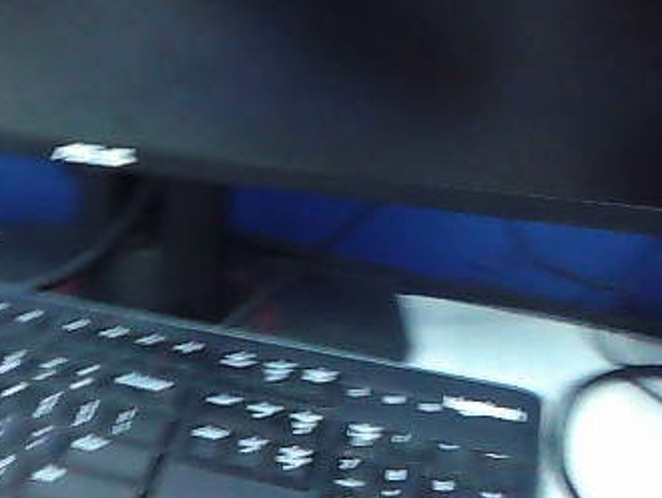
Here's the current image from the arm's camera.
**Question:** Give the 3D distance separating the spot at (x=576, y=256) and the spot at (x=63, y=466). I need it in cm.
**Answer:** approx 30.8 centimetres

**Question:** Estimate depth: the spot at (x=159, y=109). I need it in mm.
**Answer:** Roughly 353 millimetres from the viewpoint.

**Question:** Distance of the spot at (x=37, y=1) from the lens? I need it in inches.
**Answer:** 13.1 inches from the camera.

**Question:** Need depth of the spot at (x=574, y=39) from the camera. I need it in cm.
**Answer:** About 31.1 centimetres from the camera.

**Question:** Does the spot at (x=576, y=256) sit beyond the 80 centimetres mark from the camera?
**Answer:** no

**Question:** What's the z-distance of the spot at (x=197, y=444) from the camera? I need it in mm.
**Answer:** Its depth is about 388 millimetres.

